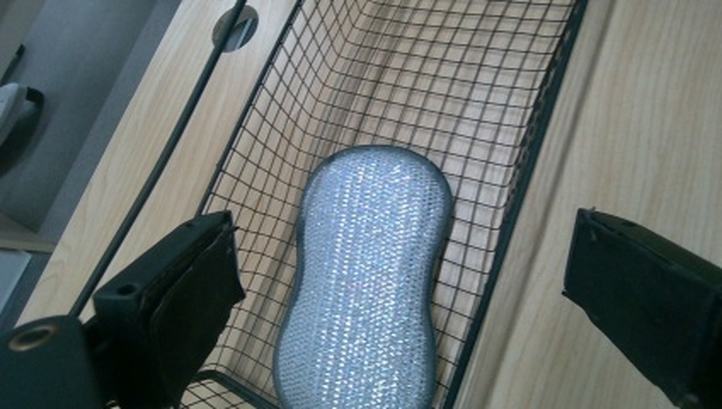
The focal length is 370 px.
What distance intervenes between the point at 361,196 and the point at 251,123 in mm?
128

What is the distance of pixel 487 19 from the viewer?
0.835ft

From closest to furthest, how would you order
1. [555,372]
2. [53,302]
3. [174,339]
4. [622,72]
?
[174,339] < [555,372] < [622,72] < [53,302]

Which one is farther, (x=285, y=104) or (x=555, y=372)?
(x=285, y=104)

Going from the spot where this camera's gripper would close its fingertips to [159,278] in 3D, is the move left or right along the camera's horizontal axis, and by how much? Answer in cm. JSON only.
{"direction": "left", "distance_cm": 4.4}

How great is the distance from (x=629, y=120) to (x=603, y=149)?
2.2 centimetres

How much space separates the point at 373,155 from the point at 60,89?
158.2 centimetres

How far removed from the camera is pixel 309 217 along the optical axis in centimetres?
24.1

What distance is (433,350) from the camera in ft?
0.65

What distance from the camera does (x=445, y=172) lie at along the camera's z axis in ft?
0.78

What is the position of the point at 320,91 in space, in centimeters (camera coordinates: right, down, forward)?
(-3.1, -8.7, 28.2)

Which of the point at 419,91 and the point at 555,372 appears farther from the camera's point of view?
the point at 419,91

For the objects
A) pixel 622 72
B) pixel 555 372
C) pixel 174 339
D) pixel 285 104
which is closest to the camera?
pixel 174 339

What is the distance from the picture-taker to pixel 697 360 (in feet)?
0.20

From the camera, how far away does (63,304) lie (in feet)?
1.04

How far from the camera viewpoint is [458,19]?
0.859ft

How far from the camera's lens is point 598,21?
0.23m

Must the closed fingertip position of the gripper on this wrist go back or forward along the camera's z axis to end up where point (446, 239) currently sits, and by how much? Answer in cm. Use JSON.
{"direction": "forward", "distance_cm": 11.3}

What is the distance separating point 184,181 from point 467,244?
232 mm

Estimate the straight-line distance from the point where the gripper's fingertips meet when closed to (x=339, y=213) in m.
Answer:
0.12

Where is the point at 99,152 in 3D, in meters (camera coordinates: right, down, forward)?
(-0.834, -0.167, 1.169)

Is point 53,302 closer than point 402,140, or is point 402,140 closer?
point 402,140

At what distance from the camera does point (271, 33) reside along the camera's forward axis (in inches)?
12.54

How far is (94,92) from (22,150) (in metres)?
0.35

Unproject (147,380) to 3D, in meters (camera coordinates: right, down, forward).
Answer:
(-0.035, 0.029, 0.060)

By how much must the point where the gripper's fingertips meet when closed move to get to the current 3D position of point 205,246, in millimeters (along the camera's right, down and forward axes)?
(-43, 1, -35)
